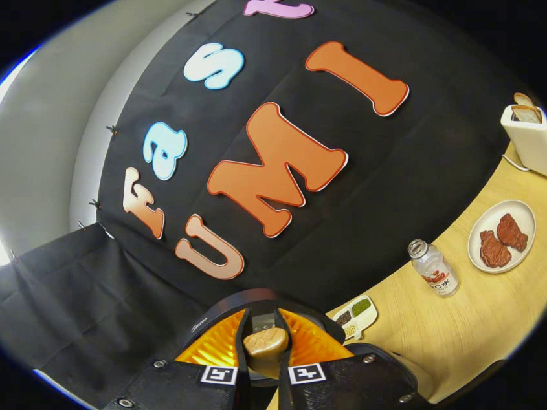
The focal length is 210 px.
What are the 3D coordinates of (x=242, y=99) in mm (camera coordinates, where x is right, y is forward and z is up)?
(-85, 534, 356)

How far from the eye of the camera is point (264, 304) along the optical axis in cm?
20.5

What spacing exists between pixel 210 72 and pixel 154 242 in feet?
2.771

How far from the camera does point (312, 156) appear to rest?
1.777 feet

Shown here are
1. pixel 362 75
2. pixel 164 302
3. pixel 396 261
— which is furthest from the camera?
pixel 164 302

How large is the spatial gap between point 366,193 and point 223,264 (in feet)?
1.951

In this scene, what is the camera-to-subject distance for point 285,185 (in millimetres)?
587

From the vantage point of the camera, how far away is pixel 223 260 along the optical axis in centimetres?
76.0

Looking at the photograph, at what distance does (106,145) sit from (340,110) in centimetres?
107.3

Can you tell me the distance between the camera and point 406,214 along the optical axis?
522 mm

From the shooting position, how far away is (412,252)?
0.324 metres

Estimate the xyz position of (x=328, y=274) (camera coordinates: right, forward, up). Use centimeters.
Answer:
(19.2, 65.7, -26.7)

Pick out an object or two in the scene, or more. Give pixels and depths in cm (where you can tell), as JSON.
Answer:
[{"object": "plastic bottle", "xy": [434, 275]}, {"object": "spoon handle", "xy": [265, 343], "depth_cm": 8.6}, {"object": "small divided dish", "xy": [355, 315], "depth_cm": 53.0}, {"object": "toaster", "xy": [535, 141]}]

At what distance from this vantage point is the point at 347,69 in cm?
42.9

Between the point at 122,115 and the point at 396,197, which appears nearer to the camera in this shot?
the point at 396,197

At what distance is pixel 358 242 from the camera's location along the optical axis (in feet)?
1.934

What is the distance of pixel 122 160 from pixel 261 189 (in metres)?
0.697

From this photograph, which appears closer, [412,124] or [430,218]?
[412,124]
